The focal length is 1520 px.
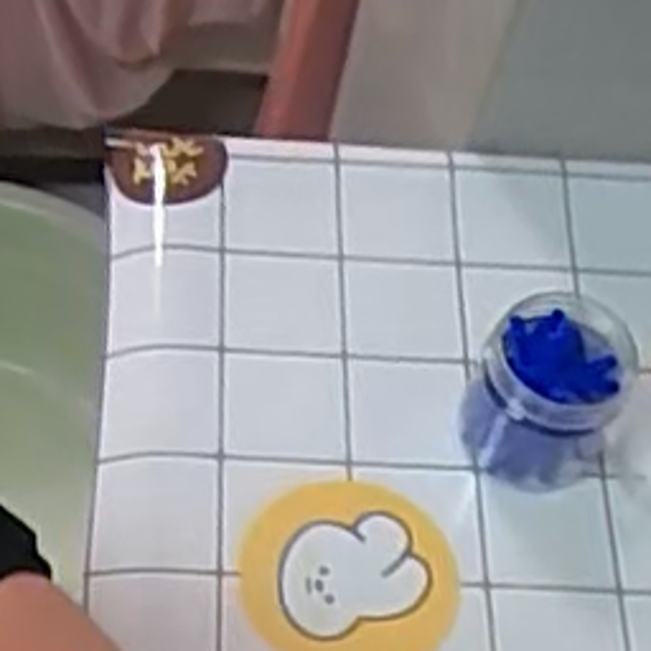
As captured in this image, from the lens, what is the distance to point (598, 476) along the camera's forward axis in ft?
1.928

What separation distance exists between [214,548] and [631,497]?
0.162 m

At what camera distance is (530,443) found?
1.901ft

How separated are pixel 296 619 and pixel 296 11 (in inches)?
28.37

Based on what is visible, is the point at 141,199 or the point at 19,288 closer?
the point at 141,199

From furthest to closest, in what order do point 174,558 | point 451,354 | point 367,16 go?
point 367,16 > point 451,354 > point 174,558

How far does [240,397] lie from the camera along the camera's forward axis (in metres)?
0.581

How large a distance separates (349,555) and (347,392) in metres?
0.069

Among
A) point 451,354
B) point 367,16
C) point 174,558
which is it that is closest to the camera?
point 174,558

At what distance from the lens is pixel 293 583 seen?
54.1cm

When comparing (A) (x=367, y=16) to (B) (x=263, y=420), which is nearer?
(B) (x=263, y=420)

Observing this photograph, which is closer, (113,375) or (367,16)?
(113,375)

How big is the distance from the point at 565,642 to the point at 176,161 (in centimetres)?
24.8

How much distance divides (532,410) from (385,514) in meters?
0.067

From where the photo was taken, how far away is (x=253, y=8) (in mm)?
1170

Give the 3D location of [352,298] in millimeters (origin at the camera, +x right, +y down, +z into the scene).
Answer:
(10, -10, 616)

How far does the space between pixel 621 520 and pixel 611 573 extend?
0.94 inches

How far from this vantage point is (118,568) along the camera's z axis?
1.765 feet

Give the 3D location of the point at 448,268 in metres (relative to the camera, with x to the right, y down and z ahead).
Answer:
(0.049, -0.023, 0.630)

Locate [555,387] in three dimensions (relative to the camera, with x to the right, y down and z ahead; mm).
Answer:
(79, 22, 540)

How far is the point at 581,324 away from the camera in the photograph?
568 mm

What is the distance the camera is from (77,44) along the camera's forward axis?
3.995 feet

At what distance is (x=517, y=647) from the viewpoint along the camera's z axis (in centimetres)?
54.4
